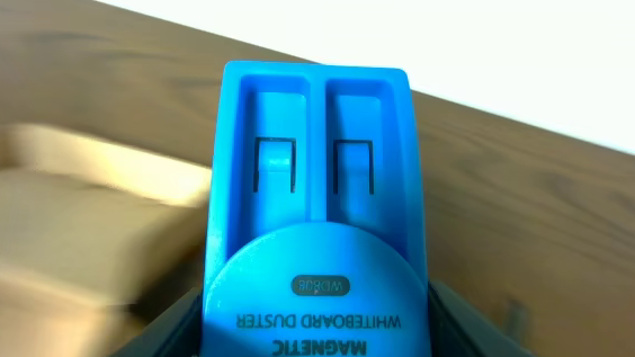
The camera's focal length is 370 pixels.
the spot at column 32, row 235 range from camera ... 23.9 cm
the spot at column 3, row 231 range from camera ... 23.8 cm
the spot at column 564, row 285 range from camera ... 32.3 cm
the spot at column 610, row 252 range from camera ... 34.3 cm
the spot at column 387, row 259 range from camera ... 8.2 cm
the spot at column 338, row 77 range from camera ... 10.1 cm
